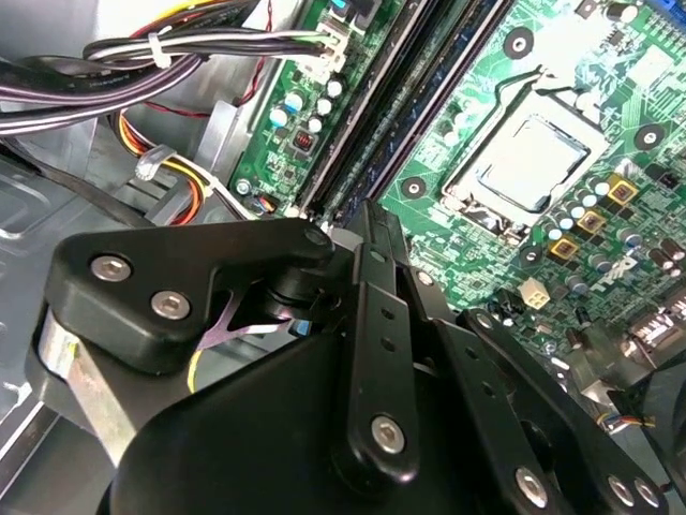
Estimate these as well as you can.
What's the distance from my viewpoint to the processor socket at column 530, row 162? A rough figure will do. Answer in a sentence. Answer: The camera is 0.19 m from the processor socket at column 530, row 162.
Distance from camera: which is greater, the point at column 347, row 359 or the point at column 626, row 395? Answer in a sentence. Answer: The point at column 626, row 395 is further away.
If you measured from the camera, would the point at column 210, row 163 or the point at column 599, row 58 be closer? Tell me briefly. Answer: Looks like the point at column 599, row 58.
